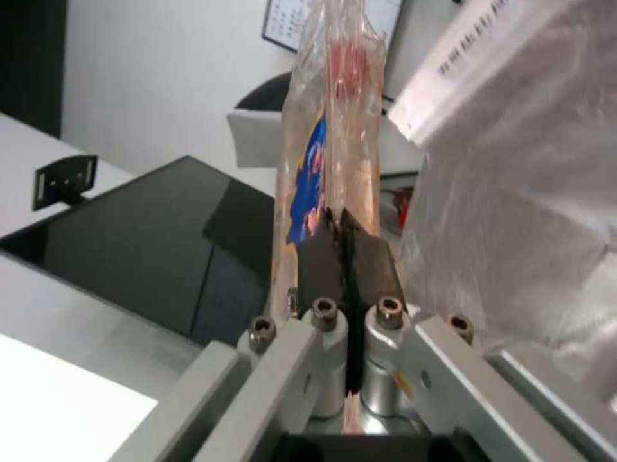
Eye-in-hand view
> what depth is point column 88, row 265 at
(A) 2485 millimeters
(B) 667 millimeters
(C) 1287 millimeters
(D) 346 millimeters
B
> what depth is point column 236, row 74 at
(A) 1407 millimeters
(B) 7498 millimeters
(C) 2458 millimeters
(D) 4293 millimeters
C
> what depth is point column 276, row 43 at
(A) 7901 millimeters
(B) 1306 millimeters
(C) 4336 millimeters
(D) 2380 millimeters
D
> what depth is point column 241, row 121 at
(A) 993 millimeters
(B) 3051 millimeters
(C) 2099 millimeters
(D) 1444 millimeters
D
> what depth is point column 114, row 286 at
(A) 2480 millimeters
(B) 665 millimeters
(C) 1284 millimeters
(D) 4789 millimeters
B
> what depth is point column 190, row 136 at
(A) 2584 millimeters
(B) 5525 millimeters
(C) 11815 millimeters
A
